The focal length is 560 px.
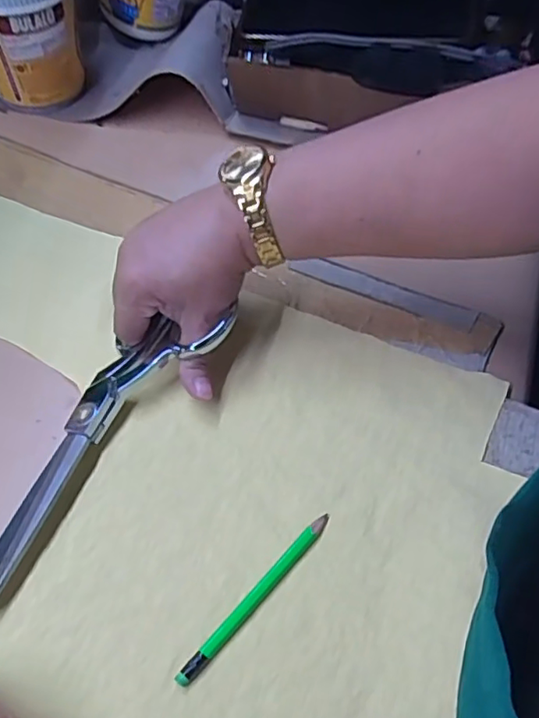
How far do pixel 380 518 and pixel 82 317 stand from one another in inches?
9.28

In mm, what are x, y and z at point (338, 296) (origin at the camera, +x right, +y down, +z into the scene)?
(47, -38, 416)

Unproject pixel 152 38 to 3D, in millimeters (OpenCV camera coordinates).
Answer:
(-107, -275, 579)

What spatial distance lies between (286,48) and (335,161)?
0.607 feet

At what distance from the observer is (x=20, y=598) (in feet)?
0.91

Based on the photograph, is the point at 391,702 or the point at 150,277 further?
the point at 150,277

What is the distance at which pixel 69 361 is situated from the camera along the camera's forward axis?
0.37 metres

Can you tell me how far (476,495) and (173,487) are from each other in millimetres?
179

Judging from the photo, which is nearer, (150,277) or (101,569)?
(101,569)

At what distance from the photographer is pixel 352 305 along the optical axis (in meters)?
0.41

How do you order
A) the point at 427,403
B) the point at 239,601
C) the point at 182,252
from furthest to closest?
the point at 427,403, the point at 182,252, the point at 239,601

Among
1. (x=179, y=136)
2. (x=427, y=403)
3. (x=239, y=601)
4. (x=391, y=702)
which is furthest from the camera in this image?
(x=179, y=136)

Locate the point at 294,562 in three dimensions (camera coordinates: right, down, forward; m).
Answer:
(0.014, 0.116, 0.300)

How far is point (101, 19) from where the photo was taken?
578mm

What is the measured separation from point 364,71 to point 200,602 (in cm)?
37.9

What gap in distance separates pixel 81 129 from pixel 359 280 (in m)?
0.28

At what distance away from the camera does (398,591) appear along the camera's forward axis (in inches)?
11.48

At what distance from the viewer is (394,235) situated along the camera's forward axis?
323mm

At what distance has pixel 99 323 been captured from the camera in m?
0.38

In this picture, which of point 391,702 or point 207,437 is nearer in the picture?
point 391,702

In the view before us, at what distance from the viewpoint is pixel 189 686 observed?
25.8 cm

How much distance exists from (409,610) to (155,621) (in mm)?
138

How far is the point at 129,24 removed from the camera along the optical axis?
570 millimetres
